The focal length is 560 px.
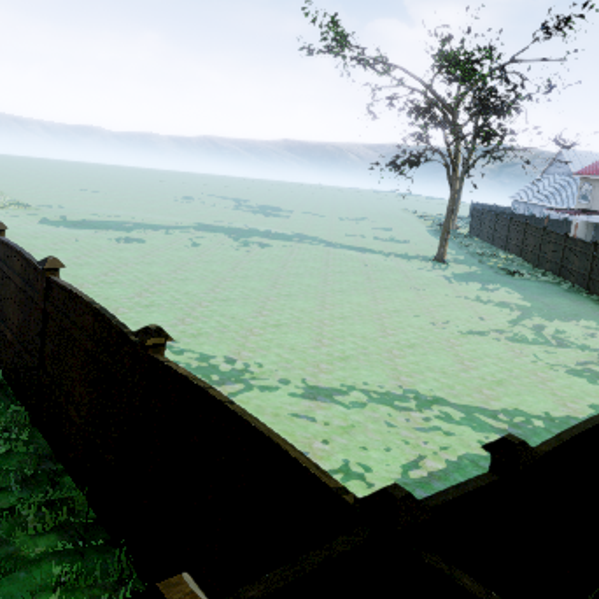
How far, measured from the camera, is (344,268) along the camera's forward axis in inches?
987

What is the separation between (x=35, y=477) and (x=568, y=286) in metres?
26.7

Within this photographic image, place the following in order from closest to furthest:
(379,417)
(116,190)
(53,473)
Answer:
(53,473) → (379,417) → (116,190)

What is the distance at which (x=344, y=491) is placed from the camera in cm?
393

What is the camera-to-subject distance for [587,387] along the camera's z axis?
46.2 ft

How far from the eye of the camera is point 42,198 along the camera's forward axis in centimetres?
3687

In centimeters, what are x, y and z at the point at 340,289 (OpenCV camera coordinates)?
(150, -50, 2082)

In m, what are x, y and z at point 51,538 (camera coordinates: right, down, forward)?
(-2.75, 2.57, 6.63)

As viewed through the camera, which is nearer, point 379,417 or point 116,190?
point 379,417

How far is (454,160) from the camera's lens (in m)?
30.7

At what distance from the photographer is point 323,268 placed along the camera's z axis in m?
24.4

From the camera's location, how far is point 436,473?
9181mm

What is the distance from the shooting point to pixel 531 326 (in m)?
19.3

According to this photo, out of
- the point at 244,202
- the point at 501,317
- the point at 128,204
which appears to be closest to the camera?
the point at 501,317

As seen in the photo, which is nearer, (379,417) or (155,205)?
(379,417)

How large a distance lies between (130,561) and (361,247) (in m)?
28.3

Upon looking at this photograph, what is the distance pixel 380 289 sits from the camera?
2178 cm

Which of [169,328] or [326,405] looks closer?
[326,405]

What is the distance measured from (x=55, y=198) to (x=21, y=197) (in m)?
2.16

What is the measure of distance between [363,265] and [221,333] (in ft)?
45.1

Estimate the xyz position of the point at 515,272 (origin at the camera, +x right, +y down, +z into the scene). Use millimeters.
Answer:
(11836, -1718, 31150)

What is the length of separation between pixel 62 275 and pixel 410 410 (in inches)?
459

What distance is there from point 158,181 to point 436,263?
46346 mm
